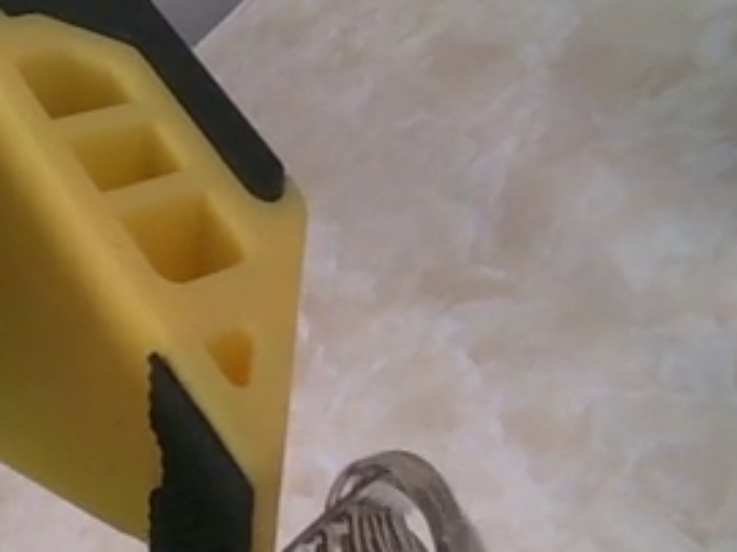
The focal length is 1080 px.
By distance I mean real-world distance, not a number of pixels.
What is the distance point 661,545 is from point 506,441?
2.64 inches

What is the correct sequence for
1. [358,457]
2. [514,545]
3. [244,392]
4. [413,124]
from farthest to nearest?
[413,124]
[358,457]
[514,545]
[244,392]

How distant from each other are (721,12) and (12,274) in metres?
0.39

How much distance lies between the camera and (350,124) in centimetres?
54.2

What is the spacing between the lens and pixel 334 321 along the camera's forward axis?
45.7cm

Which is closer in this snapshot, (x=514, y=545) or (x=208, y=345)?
(x=208, y=345)

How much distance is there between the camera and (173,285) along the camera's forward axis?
0.10 metres

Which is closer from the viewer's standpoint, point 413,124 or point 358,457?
point 358,457

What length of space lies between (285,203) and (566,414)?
270 millimetres

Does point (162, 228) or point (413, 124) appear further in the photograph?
point (413, 124)

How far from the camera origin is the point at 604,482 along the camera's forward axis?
0.34 metres

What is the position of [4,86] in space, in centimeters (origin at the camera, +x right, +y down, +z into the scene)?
(-3.7, -2.0, 10.8)

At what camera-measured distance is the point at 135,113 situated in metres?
0.11

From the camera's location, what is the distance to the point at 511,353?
0.40m

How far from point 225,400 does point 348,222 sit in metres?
0.40

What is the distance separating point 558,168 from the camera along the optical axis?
0.44m

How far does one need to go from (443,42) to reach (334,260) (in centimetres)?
13.3

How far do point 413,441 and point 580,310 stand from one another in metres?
0.07

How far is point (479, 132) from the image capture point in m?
0.48

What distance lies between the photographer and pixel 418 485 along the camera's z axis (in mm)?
374

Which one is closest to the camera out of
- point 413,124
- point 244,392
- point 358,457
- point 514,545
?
point 244,392

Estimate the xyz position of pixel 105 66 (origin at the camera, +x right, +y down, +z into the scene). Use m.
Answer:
(-0.029, -0.023, 0.116)

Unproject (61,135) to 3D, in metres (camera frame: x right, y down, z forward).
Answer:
(-0.031, -0.014, 0.106)
